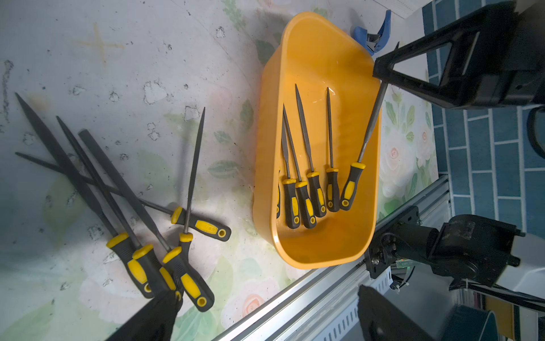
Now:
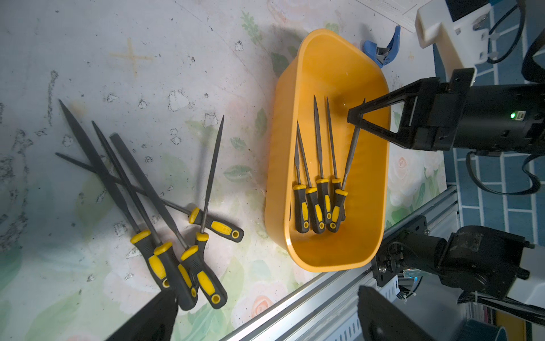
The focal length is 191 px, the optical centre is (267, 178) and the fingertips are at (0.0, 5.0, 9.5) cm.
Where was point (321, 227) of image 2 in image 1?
[312, 222]
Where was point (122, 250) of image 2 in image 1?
[99, 255]
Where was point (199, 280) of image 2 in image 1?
[183, 283]
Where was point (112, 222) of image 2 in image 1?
[86, 226]
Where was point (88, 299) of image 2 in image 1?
[62, 309]
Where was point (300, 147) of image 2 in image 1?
[288, 139]
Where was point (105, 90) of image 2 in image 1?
[70, 81]
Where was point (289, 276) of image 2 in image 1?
[280, 272]
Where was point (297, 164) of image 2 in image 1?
[285, 158]
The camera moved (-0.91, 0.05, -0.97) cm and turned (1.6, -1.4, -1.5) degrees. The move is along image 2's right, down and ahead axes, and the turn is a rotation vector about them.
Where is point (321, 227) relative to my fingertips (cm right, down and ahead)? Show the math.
In image 1: (312, 222)
Lens distortion: small
Without the rotation = (312, 222) rotated by (-1.6, 1.4, 1.5) degrees = (316, 229)
Disparity in x = 316 - 321 = -5 px, too small to triangulate
Estimated depth: about 26.1 cm
Right of the camera: about 7.4 cm
Down from the camera: about 6.3 cm
From the fingertips = (right, down, depth) - fingertips = (7.4, 6.3, 26.1) - (0.0, 5.0, 9.5) = (7.4, 1.3, 16.6) cm
If I closed now, would that point be between the fingertips? no
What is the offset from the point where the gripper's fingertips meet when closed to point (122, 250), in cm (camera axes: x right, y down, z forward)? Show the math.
In image 1: (99, 255)
Lens distortion: small
Without the rotation = (99, 255) rotated by (-1.6, 1.4, 1.5) degrees = (103, 255)
Disparity in x = 103 - 122 = -19 px
Pixels from centre = 103 - 267 = -164 px
Depth = (focal length * move right - pixels from centre * move ahead) / disparity = (191 * (-0.91) - (-164) * (-0.97)) / (-19) = (-173.81 - 159.08) / (-19) = -332.89 / (-19) = 17.5 cm
Right of the camera: about -13.3 cm
Down from the camera: about 6.1 cm
From the fingertips = (right, down, depth) - fingertips = (-13.3, 6.1, 17.5) - (0.0, 5.0, 9.5) = (-13.3, 1.1, 8.0) cm
If I closed now, would that point be between the fingertips? no
